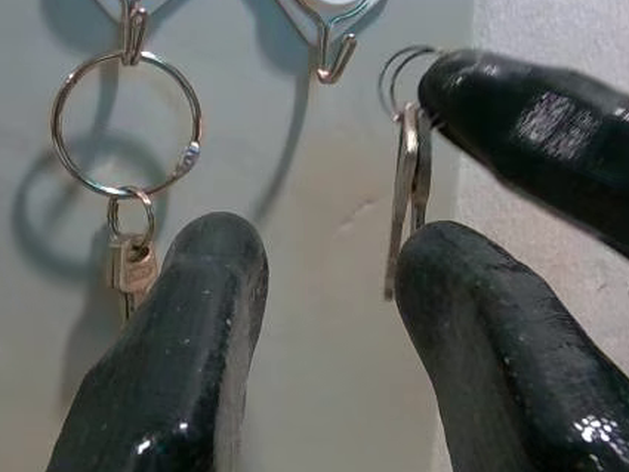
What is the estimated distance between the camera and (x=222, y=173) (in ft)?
0.62

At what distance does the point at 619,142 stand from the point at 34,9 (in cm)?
14.9

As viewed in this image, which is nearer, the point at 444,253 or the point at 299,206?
the point at 444,253

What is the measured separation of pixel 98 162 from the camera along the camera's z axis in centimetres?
17.3

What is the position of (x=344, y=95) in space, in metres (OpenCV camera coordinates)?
(0.010, -0.047, 0.201)

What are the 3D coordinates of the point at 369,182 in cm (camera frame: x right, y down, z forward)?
(1.9, -1.9, 21.2)

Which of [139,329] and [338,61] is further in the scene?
[338,61]

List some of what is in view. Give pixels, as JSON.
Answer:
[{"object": "ring", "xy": [403, 77]}]

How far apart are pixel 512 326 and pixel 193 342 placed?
3.6 cm

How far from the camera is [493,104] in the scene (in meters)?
0.14

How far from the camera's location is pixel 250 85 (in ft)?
0.61

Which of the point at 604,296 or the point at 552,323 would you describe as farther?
the point at 604,296

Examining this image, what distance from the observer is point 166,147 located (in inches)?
7.08

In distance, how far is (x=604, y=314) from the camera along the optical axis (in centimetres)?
28.6

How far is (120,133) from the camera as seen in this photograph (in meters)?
0.17

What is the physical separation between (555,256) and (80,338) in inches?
7.69

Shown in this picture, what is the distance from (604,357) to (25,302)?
0.16 meters

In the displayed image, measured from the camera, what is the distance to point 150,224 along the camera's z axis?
179 mm
